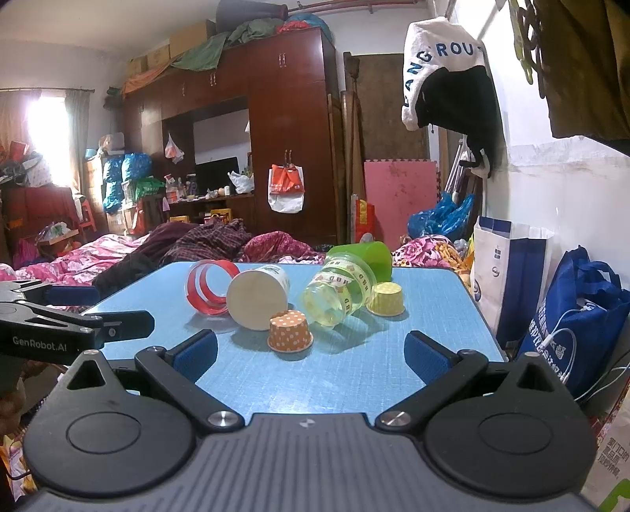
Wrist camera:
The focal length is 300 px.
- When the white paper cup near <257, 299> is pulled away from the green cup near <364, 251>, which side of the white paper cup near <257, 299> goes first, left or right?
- Left
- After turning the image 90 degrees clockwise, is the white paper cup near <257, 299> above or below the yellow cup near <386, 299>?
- Above
